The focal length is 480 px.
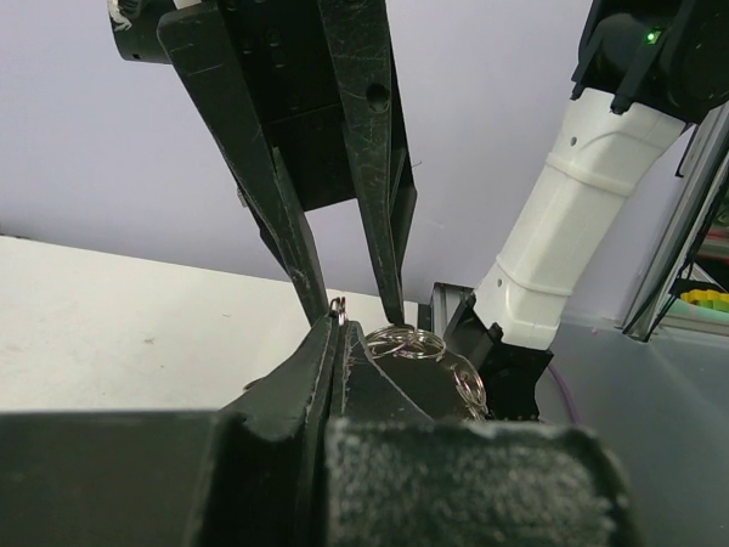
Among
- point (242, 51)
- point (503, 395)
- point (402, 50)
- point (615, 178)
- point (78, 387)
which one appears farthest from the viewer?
point (402, 50)

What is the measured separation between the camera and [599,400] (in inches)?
22.21

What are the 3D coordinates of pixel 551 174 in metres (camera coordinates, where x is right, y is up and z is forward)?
(0.138, 0.074, 0.356)

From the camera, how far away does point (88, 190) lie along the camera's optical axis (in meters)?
0.745

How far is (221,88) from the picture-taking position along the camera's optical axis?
0.161 m

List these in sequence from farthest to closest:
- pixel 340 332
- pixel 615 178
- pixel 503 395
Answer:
pixel 503 395 > pixel 615 178 > pixel 340 332

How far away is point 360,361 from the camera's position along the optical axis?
106 mm

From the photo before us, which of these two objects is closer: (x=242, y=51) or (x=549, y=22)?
(x=242, y=51)

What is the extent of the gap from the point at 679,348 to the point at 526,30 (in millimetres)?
482

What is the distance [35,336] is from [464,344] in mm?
486

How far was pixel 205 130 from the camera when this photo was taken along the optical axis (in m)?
0.681

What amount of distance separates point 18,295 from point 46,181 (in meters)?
0.231

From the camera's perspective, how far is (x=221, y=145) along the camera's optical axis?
0.549 ft

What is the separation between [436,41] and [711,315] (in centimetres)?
60.5

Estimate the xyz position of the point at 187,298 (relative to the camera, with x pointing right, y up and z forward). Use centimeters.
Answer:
(-24.1, -3.4, 64.6)

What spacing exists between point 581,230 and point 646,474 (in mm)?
289

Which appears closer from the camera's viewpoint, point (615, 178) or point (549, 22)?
point (615, 178)

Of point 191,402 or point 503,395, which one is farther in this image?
point 191,402

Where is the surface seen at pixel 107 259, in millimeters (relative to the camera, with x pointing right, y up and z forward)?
(-390, 21, 713)

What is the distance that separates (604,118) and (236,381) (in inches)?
16.68

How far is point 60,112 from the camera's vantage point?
0.692 metres

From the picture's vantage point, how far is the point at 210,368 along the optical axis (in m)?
0.531

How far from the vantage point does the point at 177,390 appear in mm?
497
